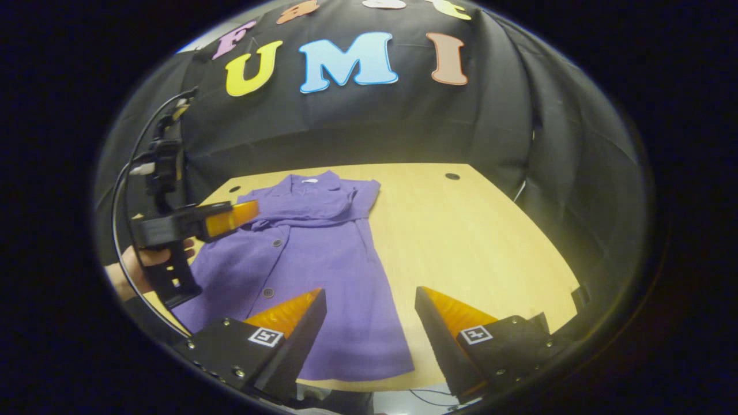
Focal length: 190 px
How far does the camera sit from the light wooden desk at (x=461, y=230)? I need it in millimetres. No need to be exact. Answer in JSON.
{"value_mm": 347}
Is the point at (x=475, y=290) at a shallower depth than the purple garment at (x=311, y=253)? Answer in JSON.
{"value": true}
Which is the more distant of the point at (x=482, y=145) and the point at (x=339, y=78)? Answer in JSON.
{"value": "point at (x=482, y=145)"}
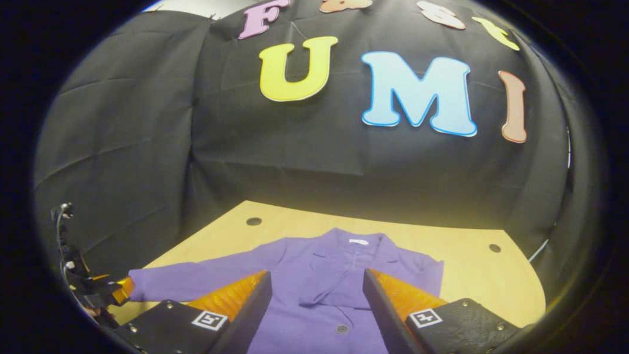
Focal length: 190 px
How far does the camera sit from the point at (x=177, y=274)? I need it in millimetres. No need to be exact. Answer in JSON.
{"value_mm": 294}
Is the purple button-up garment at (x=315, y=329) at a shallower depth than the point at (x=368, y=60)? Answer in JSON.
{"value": true}
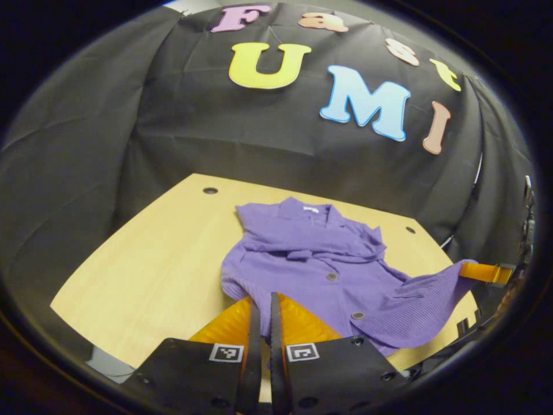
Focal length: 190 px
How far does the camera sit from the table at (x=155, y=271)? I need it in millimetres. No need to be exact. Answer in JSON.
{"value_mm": 298}
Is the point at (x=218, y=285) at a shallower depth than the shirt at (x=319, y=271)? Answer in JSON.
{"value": true}
